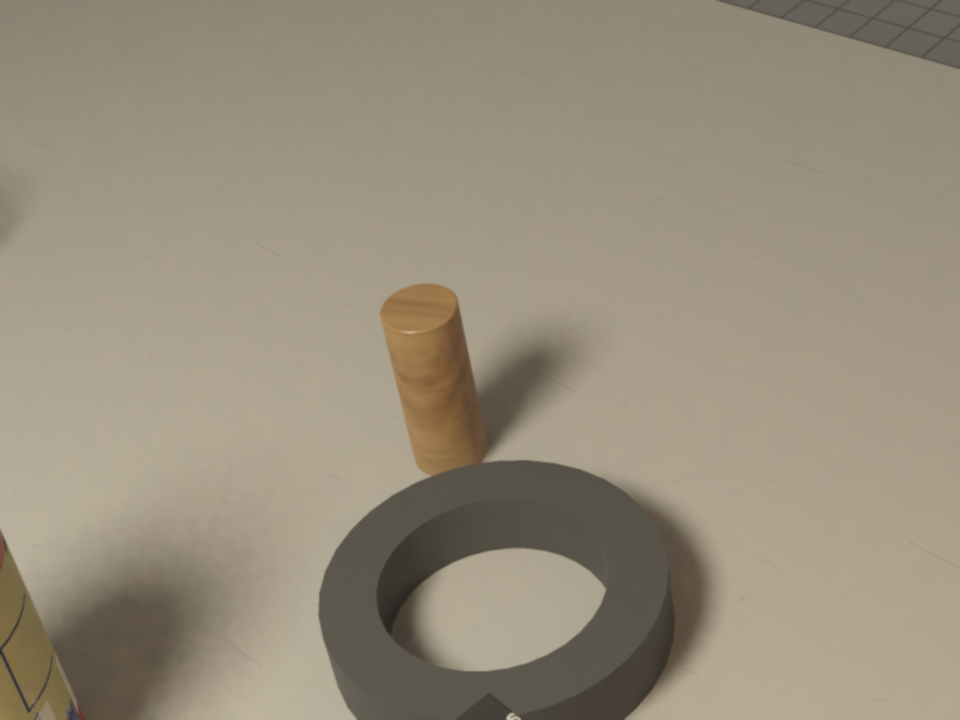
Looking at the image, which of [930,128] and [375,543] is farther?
[930,128]

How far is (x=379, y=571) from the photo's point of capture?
24.49 inches

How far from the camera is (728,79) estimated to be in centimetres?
86.6

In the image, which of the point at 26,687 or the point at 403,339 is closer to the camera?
the point at 26,687

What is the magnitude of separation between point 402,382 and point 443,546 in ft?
0.20

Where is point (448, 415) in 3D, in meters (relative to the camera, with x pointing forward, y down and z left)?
(0.669, 0.020, 0.011)

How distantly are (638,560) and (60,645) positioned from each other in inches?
8.03

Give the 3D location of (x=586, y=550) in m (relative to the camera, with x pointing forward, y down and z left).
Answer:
(0.634, 0.064, -0.036)

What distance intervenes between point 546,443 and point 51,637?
0.621 ft

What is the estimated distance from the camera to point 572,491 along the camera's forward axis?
0.64 meters

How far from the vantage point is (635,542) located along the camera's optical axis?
2.015 ft

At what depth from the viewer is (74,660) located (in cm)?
64.6

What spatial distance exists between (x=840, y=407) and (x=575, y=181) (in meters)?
0.19

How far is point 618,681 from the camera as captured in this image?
1.898 ft

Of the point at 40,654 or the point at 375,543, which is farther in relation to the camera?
the point at 375,543

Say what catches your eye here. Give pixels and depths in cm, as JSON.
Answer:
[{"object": "cylinder", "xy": [434, 377], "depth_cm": 65.7}]

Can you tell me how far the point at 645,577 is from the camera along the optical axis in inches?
23.69

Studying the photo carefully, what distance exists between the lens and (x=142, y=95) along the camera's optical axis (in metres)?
0.94
